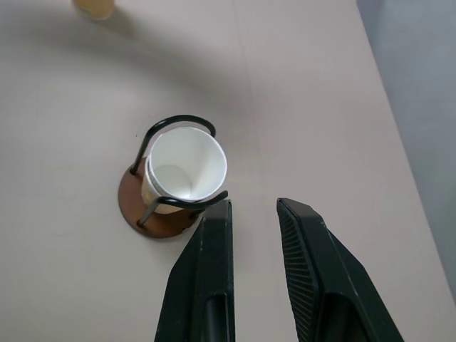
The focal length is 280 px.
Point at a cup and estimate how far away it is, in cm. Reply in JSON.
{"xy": [186, 167], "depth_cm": 33.6}
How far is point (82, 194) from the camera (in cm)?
31.0
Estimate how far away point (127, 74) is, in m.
0.384
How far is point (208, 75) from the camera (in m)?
0.447
